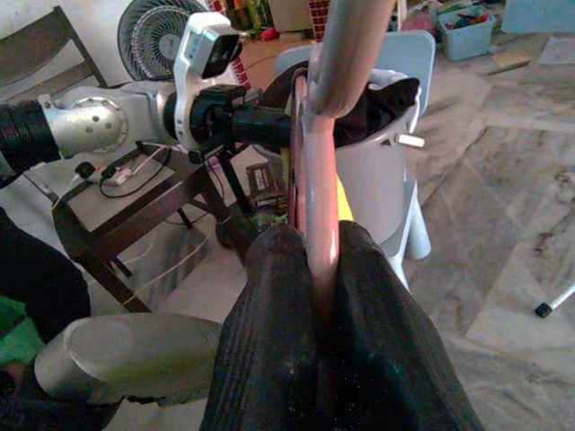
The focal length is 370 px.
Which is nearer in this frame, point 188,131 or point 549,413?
point 188,131

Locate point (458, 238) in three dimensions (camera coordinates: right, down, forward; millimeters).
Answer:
(507, 84, 1082)

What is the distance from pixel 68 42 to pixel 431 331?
4.996 ft

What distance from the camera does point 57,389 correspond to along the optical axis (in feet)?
1.083

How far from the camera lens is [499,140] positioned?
51.63 inches

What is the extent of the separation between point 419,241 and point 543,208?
1.283 ft

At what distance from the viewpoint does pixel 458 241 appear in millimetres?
1073

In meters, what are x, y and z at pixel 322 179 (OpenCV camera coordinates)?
(0.007, -0.007, 0.080)

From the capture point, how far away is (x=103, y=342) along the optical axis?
1.169ft

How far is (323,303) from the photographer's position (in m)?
0.072

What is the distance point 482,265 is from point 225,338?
3.600ft

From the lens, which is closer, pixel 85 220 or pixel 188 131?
pixel 188 131

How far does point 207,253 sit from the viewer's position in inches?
52.36

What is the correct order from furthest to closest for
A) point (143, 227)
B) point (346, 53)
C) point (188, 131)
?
1. point (143, 227)
2. point (188, 131)
3. point (346, 53)

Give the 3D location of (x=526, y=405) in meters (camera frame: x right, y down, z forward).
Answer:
(0.504, 0.415, 0.771)

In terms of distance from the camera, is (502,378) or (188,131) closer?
(188,131)

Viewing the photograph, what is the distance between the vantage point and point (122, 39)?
864 millimetres

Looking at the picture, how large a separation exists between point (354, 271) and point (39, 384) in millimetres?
387

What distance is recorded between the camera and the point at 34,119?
0.980 ft

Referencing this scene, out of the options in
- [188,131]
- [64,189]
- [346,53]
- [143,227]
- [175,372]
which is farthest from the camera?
[64,189]

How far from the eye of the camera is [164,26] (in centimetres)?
91.1

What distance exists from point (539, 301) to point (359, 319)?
1059 millimetres

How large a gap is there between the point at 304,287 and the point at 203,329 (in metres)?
0.425
